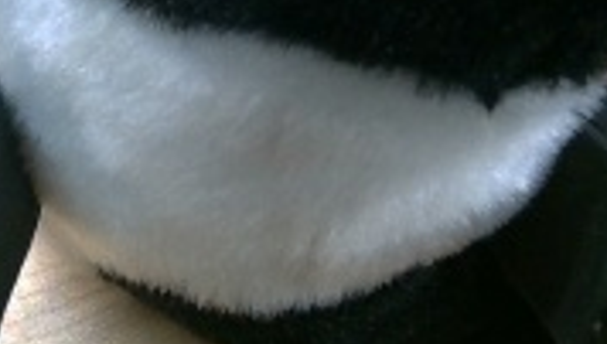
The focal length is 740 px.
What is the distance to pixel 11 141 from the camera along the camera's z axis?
0.088 meters

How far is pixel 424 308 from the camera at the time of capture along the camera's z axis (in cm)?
10.7

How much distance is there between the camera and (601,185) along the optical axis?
8.3 cm

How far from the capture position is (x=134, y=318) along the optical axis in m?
0.131

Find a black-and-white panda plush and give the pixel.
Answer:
[254,45]

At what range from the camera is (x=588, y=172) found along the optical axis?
85 mm

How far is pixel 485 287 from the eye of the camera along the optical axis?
4.07 inches

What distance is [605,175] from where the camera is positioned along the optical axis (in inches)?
3.25

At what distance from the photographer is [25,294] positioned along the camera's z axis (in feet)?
0.432
